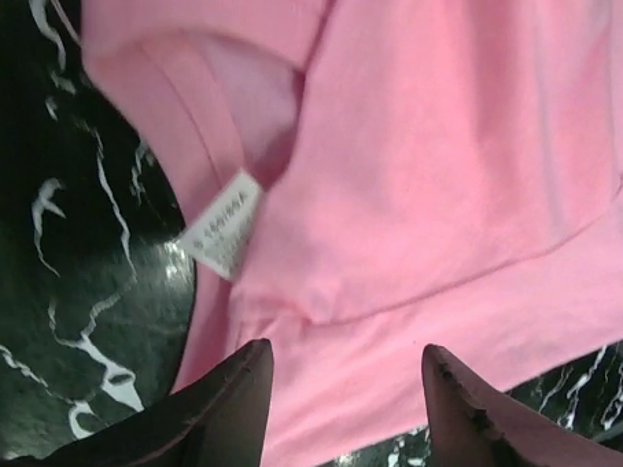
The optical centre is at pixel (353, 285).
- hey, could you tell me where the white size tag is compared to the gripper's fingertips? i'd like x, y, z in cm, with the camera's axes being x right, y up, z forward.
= (-4.1, 3.3, 1.7)
